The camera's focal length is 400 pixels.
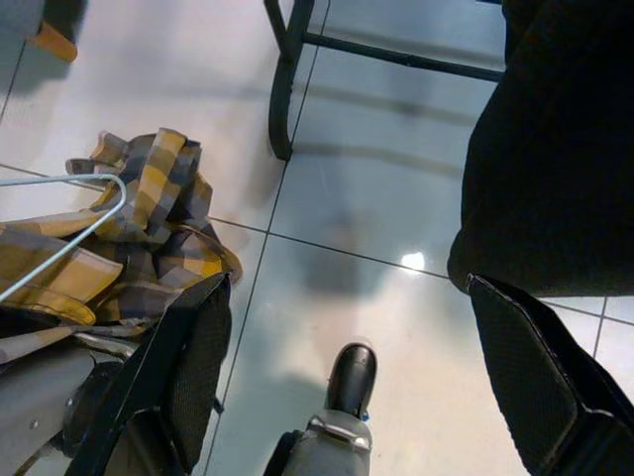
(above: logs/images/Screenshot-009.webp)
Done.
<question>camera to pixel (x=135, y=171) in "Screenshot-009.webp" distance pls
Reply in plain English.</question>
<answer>Measured from the camera, pixel (x=135, y=171) in "Screenshot-009.webp" is 0.610 m away.</answer>
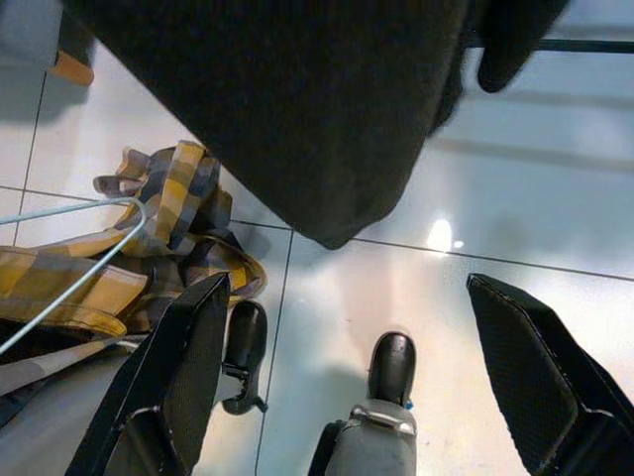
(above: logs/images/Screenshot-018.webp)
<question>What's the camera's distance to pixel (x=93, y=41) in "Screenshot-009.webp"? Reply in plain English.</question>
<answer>The depth at pixel (x=93, y=41) in "Screenshot-009.webp" is 0.777 m.</answer>
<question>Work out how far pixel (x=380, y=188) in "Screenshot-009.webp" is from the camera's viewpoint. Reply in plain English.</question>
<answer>The z-distance from the camera to pixel (x=380, y=188) in "Screenshot-009.webp" is 0.688 m.</answer>
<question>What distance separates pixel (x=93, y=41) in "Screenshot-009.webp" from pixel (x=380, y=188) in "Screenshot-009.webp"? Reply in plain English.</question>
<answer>The vector from pixel (x=93, y=41) in "Screenshot-009.webp" to pixel (x=380, y=188) in "Screenshot-009.webp" has a length of 0.620 m.</answer>
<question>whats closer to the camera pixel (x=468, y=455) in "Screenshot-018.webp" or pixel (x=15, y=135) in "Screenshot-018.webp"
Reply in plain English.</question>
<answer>Looking at pixel (x=468, y=455) in "Screenshot-018.webp" and pixel (x=15, y=135) in "Screenshot-018.webp", the camera sits closer to pixel (x=468, y=455) in "Screenshot-018.webp".</answer>
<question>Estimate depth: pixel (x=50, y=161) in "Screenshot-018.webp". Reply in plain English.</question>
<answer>In camera coordinates, pixel (x=50, y=161) in "Screenshot-018.webp" has a depth of 0.804 m.</answer>
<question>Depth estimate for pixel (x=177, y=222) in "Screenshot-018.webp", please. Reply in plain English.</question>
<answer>The range from the camera to pixel (x=177, y=222) in "Screenshot-018.webp" is 0.537 m.</answer>
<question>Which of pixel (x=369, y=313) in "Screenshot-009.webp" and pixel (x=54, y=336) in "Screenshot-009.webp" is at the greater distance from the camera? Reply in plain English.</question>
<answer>Checking pixel (x=369, y=313) in "Screenshot-009.webp" against pixel (x=54, y=336) in "Screenshot-009.webp", the farther from the camera turns out to be pixel (x=369, y=313) in "Screenshot-009.webp".</answer>
